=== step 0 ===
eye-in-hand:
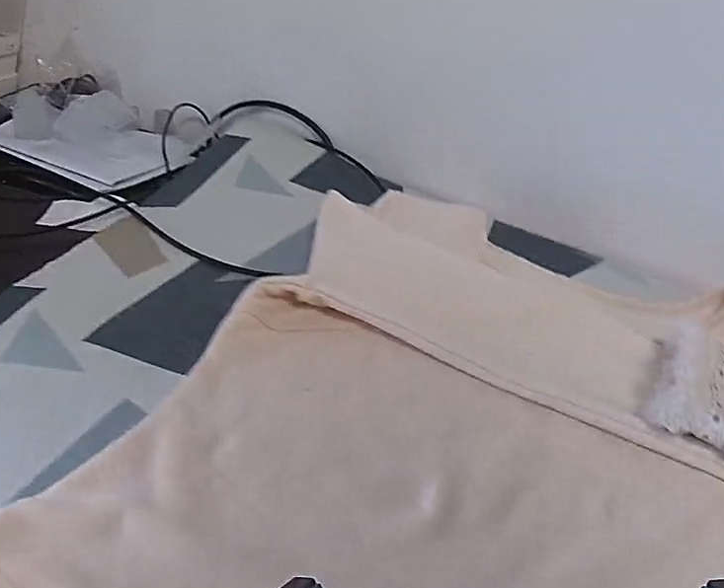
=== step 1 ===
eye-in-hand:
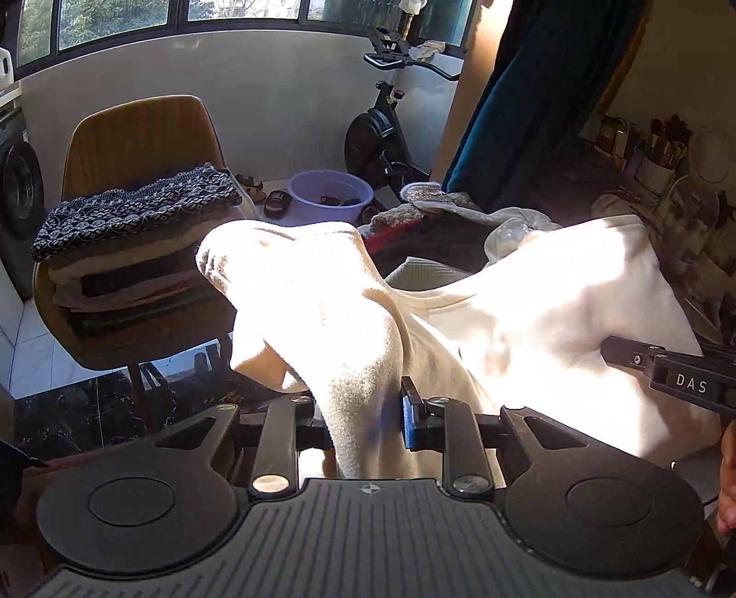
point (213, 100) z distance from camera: 1.462 metres.
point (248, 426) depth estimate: 0.088 metres.
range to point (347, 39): 1.553 metres.
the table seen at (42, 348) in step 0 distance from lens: 0.409 metres.
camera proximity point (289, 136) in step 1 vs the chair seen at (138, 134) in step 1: The chair seen at (138, 134) in step 1.
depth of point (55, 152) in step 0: 0.640 metres.
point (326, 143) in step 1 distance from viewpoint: 2.012 metres.
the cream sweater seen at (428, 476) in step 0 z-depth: 0.367 metres.
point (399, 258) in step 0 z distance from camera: 0.523 metres.
